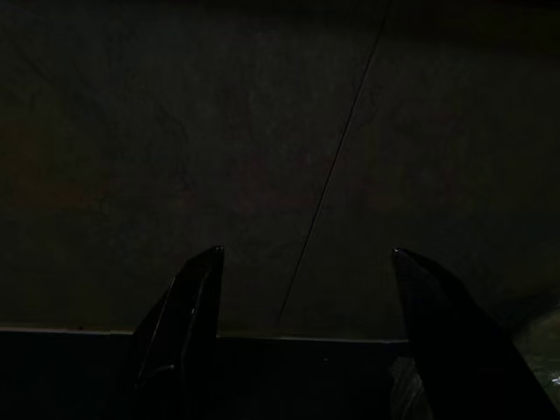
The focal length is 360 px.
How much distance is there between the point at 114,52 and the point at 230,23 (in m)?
0.101

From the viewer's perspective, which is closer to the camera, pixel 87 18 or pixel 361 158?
pixel 87 18

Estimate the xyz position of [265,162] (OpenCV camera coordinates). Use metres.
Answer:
(-0.017, -0.052, 0.389)

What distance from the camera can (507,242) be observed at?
1.719 feet

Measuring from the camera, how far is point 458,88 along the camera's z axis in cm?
32.4

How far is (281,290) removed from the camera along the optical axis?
62.7 cm

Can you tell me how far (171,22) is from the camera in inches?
10.73

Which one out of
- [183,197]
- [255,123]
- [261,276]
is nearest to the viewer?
[255,123]

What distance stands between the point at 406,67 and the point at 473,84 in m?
0.068

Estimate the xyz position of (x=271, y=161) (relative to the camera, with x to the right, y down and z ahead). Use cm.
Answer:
(-1.0, -5.4, 38.8)

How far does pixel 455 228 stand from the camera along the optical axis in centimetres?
49.4

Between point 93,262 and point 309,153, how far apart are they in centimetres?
38.1

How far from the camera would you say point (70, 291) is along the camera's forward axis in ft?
2.030

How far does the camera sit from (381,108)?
339 millimetres

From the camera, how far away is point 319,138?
14.36 inches

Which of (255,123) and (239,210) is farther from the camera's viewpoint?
(239,210)

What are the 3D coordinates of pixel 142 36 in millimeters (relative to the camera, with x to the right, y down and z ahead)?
(-110, -138, 281)

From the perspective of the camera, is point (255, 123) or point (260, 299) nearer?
point (255, 123)

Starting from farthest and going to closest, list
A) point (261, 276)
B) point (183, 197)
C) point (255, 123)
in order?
point (261, 276) > point (183, 197) > point (255, 123)

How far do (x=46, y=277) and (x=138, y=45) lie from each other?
1.525 feet

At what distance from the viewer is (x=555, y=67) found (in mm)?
312

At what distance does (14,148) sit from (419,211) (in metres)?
0.470

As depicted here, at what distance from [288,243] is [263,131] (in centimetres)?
20.1
